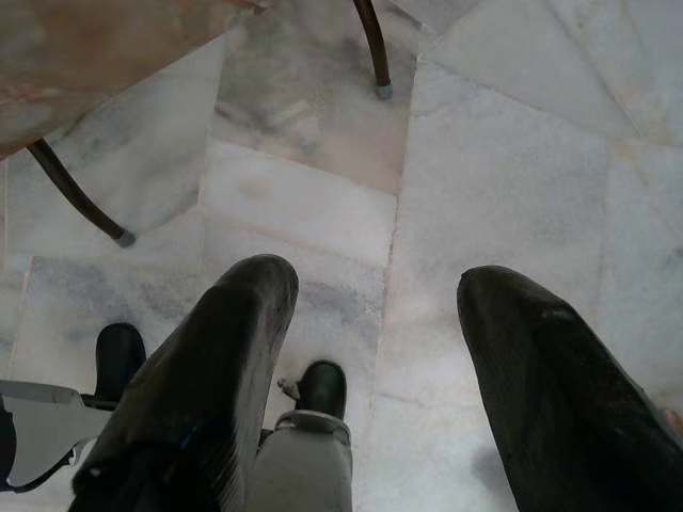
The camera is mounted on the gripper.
I'd like the distance from the camera to the spot at (456,196). Round it.
67 centimetres
I'd like the distance from the camera to the spot at (83,18). Round it.
35 centimetres
I'd like the distance from the camera to the spot at (171,236). Round it.
66 centimetres
I'd like the distance from the camera to the spot at (354,252). Round it.
66 centimetres
